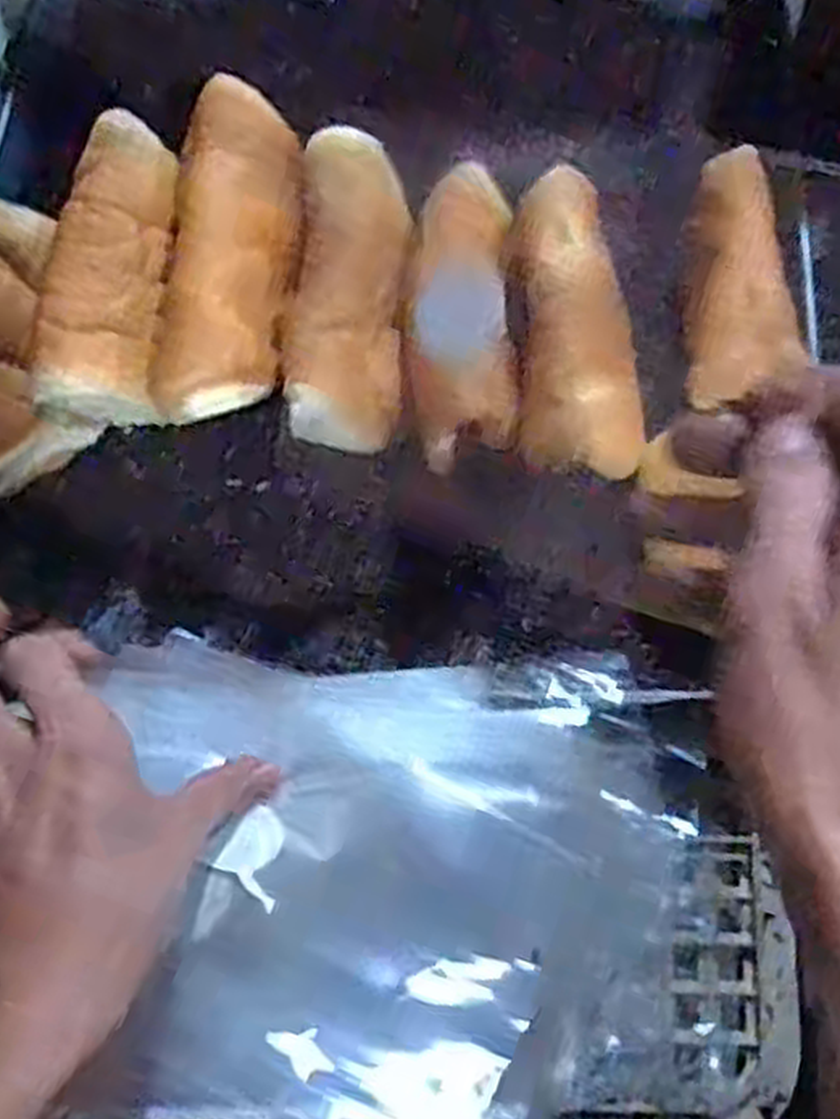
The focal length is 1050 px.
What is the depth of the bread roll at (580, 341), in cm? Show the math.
Opposite edges: (574, 166), (582, 469)
True size ≈ 14.5 cm
Apparent size = √((582 - 574)² + (469 - 166)²) = 303 px
Depth = focal length × true size / apparent size = 1050 × 14.5 / 303 = 50.2 cm
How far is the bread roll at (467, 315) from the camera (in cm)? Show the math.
Opposite edges: (445, 171), (451, 467)
True size ≈ 13.9 cm
Apparent size = √((451 - 445)² + (467 - 171)²) = 296 px
Depth = focal length × true size / apparent size = 1050 × 13.9 / 296 = 49.3 cm
